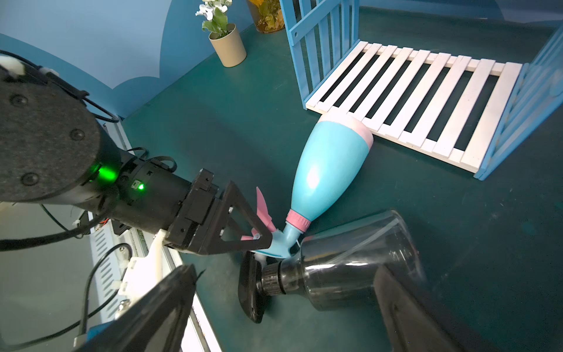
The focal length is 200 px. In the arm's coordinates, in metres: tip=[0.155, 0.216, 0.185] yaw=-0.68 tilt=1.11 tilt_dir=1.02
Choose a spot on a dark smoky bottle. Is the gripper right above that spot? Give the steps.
Dark smoky bottle: pixel (350, 267)
Where the gripper would land: (312, 299)
Gap right in the picture ~ 0.038 m
Gap up in the picture ~ 0.022 m
Picture right, in the arm's axes = (cos(yaw), sin(yaw)) = (cos(-0.68), sin(-0.68)) = (0.778, -0.629)
Picture up, in the arm's axes = (-sin(yaw), cos(yaw)) = (0.629, 0.778)
Move = gap right * picture right + gap up * picture up = 0.038 * (0.778, -0.629) + 0.022 * (0.629, 0.778) = (0.043, -0.007) m
Goal = tip + move = (0.155, 0.216) + (0.043, -0.007) = (0.198, 0.209) m
Distance to move = sqrt(0.043**2 + (-0.007)**2) = 0.044 m
Lined up (within 0.02 m)? 0.044 >= 0.02, so no
